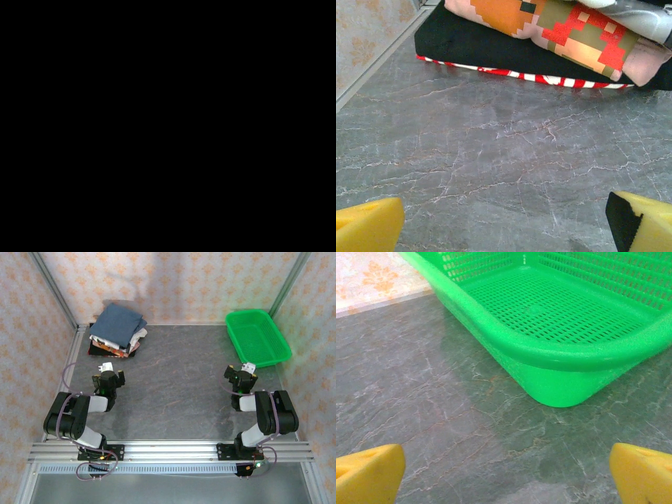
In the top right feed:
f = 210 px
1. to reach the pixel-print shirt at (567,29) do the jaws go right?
Yes
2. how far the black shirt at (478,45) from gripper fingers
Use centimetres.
Approx. 15.8 centimetres
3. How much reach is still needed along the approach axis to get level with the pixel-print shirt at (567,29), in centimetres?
Approx. 10.3 centimetres
